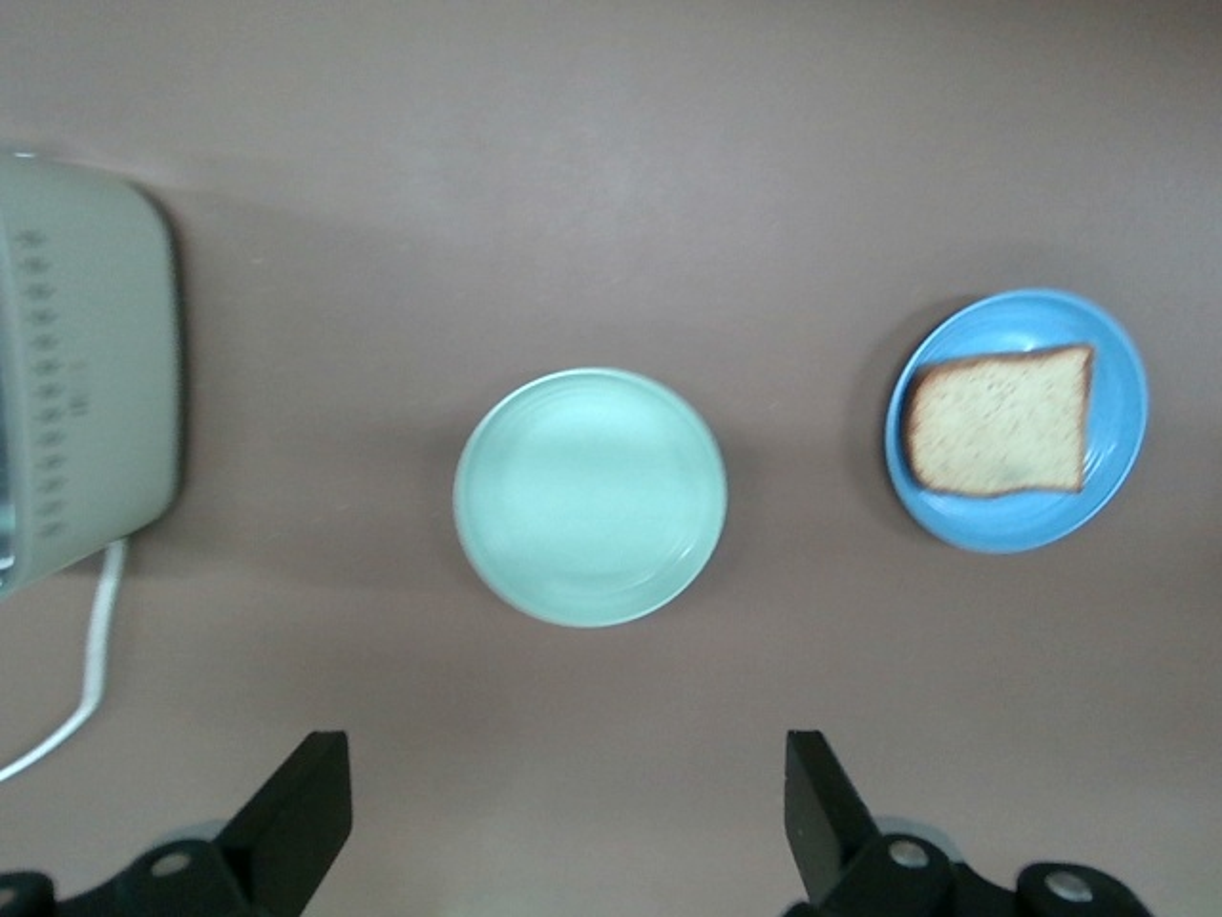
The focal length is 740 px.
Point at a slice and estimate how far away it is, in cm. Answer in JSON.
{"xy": [995, 425], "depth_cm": 55.3}
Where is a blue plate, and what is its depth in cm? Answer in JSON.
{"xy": [1020, 319], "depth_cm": 55.2}
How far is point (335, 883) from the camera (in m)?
0.645
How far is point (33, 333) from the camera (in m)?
0.384
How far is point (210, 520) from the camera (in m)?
0.568
